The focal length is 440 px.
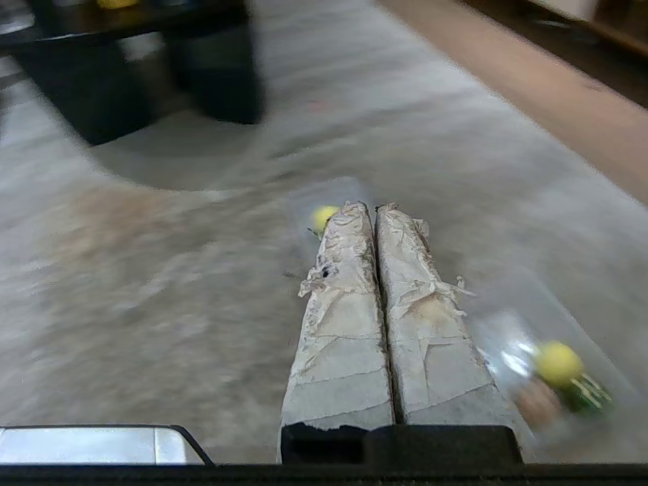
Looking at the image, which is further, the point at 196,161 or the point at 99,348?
the point at 196,161

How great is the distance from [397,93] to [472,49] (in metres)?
0.383

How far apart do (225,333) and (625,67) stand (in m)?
1.456

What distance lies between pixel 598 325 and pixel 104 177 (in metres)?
1.249

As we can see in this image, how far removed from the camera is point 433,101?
52.18 inches

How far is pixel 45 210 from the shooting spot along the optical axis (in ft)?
3.829

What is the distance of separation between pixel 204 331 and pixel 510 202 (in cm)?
73.5

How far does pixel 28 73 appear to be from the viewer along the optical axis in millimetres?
1122

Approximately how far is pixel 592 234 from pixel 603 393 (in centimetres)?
39.7

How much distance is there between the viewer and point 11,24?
33.34 inches

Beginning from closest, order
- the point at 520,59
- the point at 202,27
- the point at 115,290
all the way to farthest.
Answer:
the point at 115,290
the point at 202,27
the point at 520,59

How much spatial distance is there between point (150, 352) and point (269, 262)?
0.970ft

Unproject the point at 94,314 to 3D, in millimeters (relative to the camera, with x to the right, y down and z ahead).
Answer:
(-479, 149, 916)

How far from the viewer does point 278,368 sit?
78.9 centimetres

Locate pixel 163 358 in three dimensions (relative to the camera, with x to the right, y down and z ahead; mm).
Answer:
(-303, 218, 829)

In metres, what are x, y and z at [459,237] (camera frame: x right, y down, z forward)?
(0.298, -0.011, 0.947)

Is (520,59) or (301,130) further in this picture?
(520,59)

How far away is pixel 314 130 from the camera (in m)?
1.280

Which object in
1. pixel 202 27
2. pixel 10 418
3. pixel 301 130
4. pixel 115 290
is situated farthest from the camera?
pixel 301 130

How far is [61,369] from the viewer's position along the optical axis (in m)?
0.836

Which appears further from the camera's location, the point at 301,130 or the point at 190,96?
the point at 190,96

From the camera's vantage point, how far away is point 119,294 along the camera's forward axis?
0.943 meters

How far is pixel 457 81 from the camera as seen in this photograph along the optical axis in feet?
4.569
